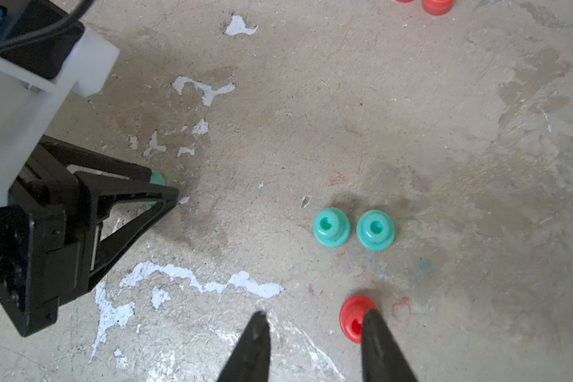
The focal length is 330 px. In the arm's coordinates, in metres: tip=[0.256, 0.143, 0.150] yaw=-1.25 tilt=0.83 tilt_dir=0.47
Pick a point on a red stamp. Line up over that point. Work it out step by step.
Red stamp: pixel (353, 312)
Going straight down, the gripper lands at: (345, 299)
Error right in the picture ≈ 0.006 m
Error up in the picture ≈ -0.005 m
Picture right, in the arm's axes = (cos(yaw), sin(yaw)) = (cos(-1.25), sin(-1.25)) = (0.315, -0.949)
Picture up, in the arm's axes = (-sin(yaw), cos(yaw)) = (0.949, 0.315)
Move = error right · picture right + error up · picture up = 0.006 · (0.315, -0.949) + (-0.005) · (0.949, 0.315) = (-0.003, -0.007) m
Target = tip + move = (0.256, 0.143) + (-0.003, -0.007) = (0.253, 0.136) m
Distance to move = √((-0.003)² + (-0.007)²) = 0.008 m
Lined up before moving (within 0.02 m)? 0.008 < 0.02, so yes
